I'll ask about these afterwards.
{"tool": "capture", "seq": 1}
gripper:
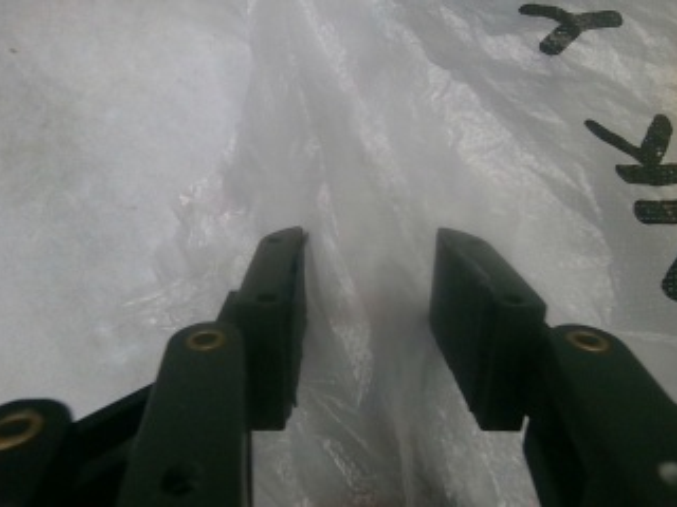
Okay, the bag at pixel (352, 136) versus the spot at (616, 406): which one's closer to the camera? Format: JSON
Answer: {"answer": "spot at (616, 406)"}
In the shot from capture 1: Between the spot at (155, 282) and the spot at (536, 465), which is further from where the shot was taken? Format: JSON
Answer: {"answer": "spot at (155, 282)"}
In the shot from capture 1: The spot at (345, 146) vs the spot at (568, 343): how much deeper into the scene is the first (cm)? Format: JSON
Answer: {"answer_cm": 4.9}
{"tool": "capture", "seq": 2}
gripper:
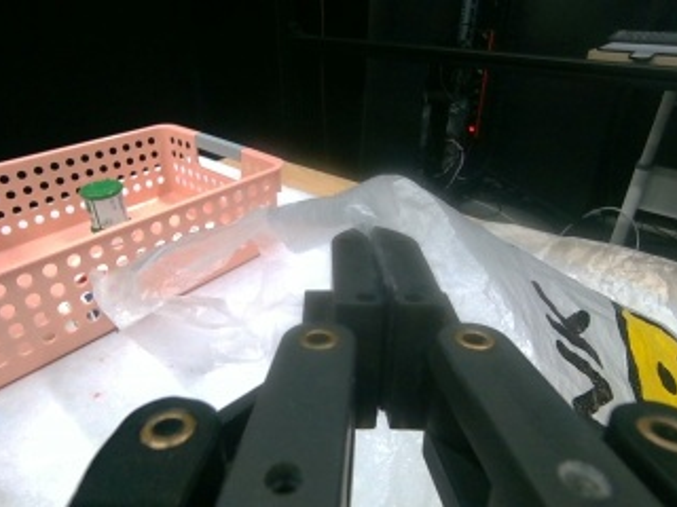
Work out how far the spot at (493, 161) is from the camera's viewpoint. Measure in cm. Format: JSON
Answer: {"answer_cm": 200.4}
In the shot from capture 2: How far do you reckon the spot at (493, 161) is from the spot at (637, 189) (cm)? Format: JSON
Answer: {"answer_cm": 66.9}
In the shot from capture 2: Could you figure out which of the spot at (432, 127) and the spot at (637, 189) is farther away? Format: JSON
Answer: {"answer": "spot at (432, 127)"}
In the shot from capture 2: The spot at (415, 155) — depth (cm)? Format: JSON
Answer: {"answer_cm": 178.9}
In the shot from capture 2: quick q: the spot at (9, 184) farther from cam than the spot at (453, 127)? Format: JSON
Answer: {"answer": false}
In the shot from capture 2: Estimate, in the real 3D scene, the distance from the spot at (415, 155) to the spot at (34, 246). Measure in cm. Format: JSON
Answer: {"answer_cm": 151.5}
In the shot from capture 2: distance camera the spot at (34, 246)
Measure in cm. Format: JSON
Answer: {"answer_cm": 44.9}
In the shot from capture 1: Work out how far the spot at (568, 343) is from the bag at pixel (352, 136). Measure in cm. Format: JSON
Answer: {"answer_cm": 7.2}
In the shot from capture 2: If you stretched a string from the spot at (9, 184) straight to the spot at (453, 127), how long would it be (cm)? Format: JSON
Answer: {"answer_cm": 180.1}
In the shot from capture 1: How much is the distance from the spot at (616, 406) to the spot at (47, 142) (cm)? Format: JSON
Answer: {"answer_cm": 14.9}
